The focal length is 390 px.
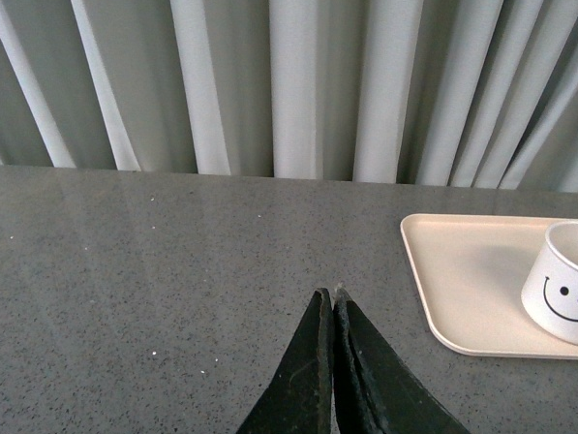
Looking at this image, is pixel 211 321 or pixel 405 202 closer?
pixel 211 321

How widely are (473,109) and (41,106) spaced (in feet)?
2.148

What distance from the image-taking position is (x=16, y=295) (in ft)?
1.364

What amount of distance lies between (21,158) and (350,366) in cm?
81.2

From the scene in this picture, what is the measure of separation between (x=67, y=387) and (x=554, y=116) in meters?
0.669

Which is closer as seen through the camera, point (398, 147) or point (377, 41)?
point (377, 41)

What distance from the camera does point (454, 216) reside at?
1.727ft

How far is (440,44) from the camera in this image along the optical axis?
531 mm

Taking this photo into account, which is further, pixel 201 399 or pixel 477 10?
pixel 477 10

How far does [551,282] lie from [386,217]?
231mm

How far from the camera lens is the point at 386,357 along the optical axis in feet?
0.239

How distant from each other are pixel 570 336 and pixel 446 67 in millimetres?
368

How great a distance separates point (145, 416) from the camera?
0.303m

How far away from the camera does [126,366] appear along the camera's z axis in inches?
13.43

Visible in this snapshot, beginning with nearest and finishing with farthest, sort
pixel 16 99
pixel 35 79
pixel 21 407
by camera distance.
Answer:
1. pixel 21 407
2. pixel 35 79
3. pixel 16 99

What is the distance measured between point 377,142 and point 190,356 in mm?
417

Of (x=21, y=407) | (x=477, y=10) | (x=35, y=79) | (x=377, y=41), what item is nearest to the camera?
(x=21, y=407)

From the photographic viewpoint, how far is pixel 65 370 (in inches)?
13.29

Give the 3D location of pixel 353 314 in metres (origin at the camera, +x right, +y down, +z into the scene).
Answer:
(0.015, 0.022, 0.087)

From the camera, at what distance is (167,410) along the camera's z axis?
0.307 meters

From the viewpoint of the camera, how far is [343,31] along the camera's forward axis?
53.5cm

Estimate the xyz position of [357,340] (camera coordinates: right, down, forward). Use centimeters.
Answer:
(1.4, 2.5, 7.7)

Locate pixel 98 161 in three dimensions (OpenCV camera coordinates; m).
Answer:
(-0.340, -0.099, 0.690)
